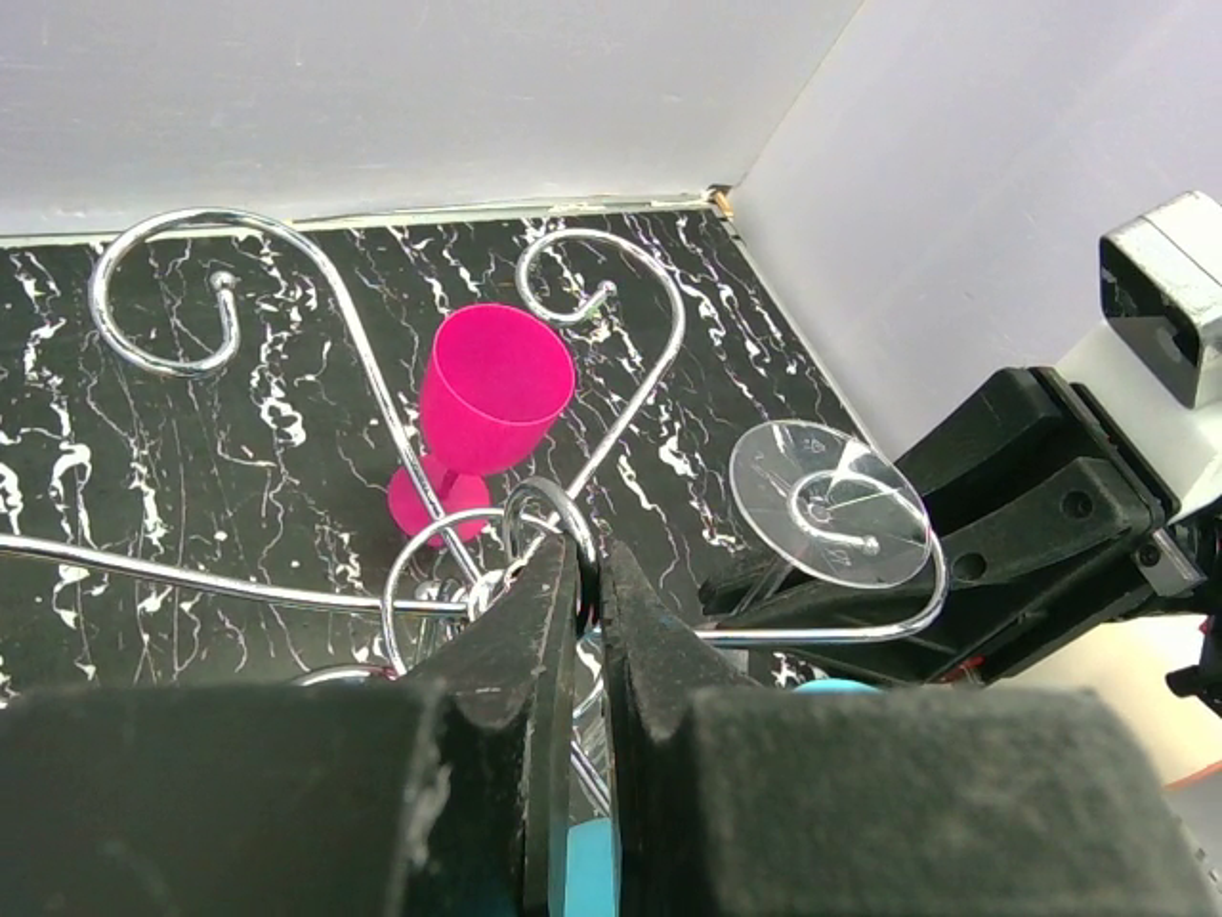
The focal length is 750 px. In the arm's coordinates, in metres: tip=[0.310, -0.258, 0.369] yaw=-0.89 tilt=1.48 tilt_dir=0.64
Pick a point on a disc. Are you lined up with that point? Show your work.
Disc: pixel (829, 505)
Where the gripper would land if lowered straight down: (345, 824)
Error right in the picture ≈ 0.078 m
Error up in the picture ≈ 0.040 m
Picture right, in the arm's axes = (cos(yaw), sin(yaw)) = (cos(-0.89), sin(-0.89)) = (0.629, -0.777)
Picture up, in the arm's axes = (-sin(yaw), cos(yaw)) = (0.777, 0.629)
Move = error right * picture right + error up * picture up = 0.078 * (0.629, -0.777) + 0.040 * (0.777, 0.629) = (0.080, -0.035) m
Goal = tip + move = (0.310, -0.258) + (0.080, -0.035) = (0.390, -0.293) m
Length of the move = sqrt(0.080^2 + (-0.035)^2) = 0.087 m
Lined up (within 0.02 m)? 0.087 >= 0.02, so no
